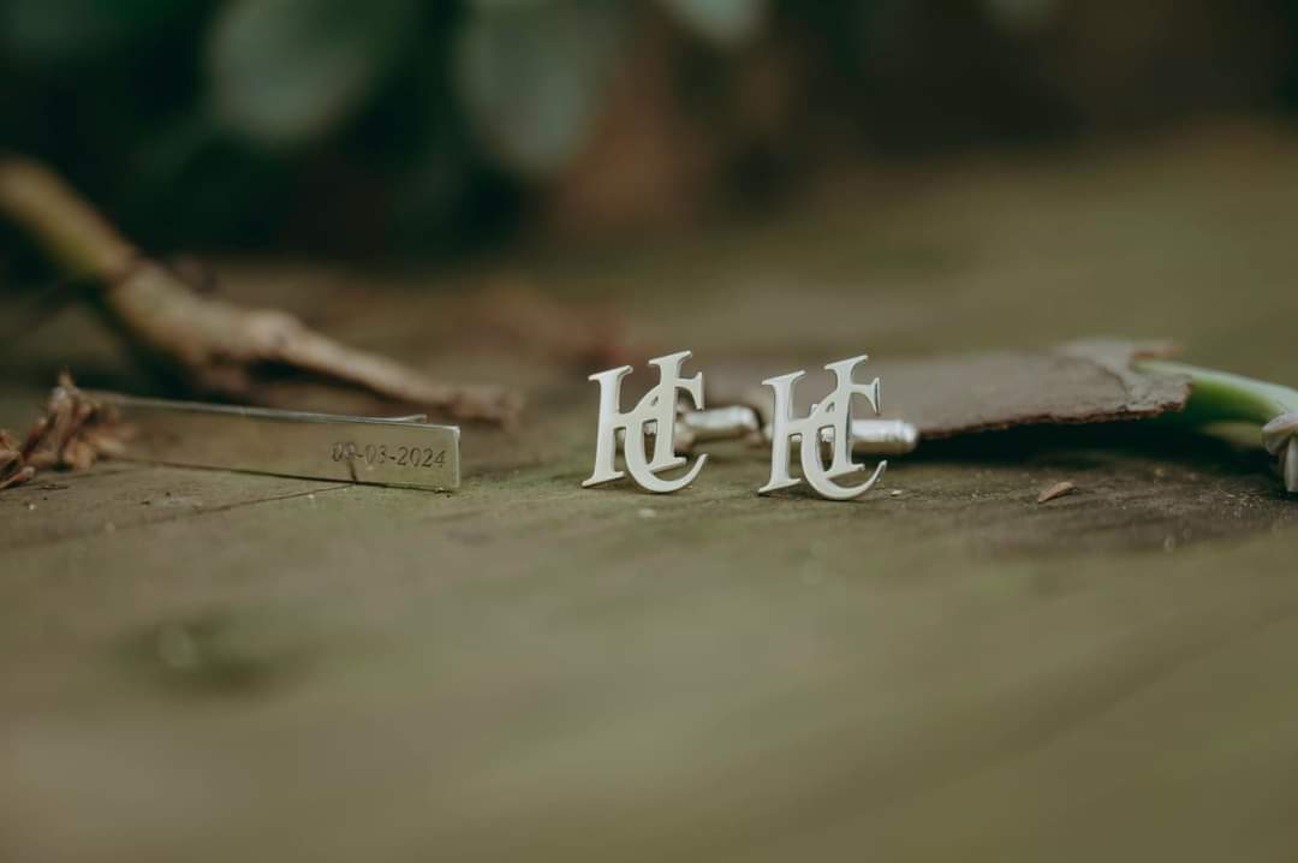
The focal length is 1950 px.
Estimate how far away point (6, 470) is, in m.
0.25
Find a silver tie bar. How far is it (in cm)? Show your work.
Location: (289, 441)
Edge pixels: (91, 394), (457, 459)
Apparent size = sqrt((457 - 91)^2 + (459 - 394)^2) = 372 px
Actual size ≈ 4.8 cm
Depth = focal length * actual size / apparent size = 1950 * 4.8 / 372 = 25.2 cm
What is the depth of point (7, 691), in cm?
18.7
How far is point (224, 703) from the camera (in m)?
0.18
